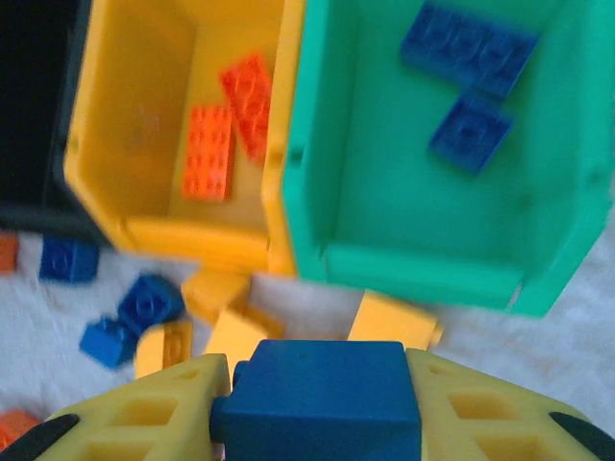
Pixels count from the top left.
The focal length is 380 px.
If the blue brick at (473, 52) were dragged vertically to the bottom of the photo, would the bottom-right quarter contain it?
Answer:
Yes
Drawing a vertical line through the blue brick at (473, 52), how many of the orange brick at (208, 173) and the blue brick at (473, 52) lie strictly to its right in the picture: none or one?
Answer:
None
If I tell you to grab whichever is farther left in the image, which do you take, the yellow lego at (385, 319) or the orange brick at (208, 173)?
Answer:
The orange brick
